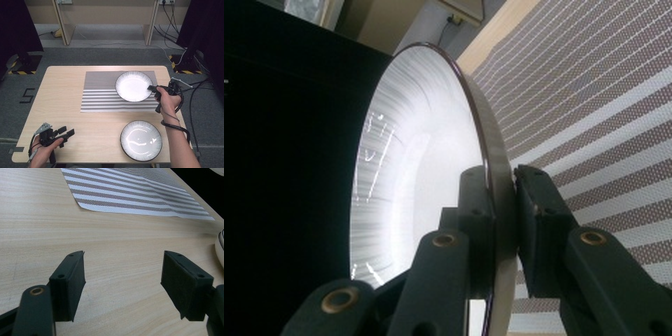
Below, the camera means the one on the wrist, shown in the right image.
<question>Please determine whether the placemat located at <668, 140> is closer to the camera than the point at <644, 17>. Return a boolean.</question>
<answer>True</answer>
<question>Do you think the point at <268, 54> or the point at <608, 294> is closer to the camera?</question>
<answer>The point at <608, 294>.</answer>
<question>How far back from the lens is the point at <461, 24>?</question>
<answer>1.747 m.</answer>
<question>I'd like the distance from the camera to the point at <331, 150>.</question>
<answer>1.466 m.</answer>
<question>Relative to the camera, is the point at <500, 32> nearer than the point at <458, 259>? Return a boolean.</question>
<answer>False</answer>
